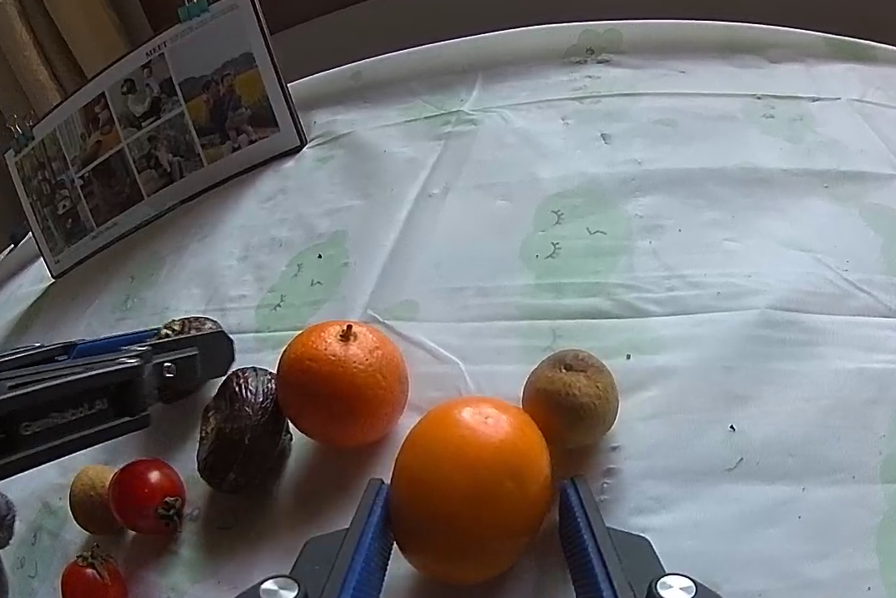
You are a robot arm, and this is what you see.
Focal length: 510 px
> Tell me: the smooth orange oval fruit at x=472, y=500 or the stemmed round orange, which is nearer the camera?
the smooth orange oval fruit
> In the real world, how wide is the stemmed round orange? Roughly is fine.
40 millimetres
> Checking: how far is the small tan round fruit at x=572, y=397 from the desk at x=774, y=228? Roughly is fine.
124 millimetres
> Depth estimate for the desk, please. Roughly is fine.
175 millimetres
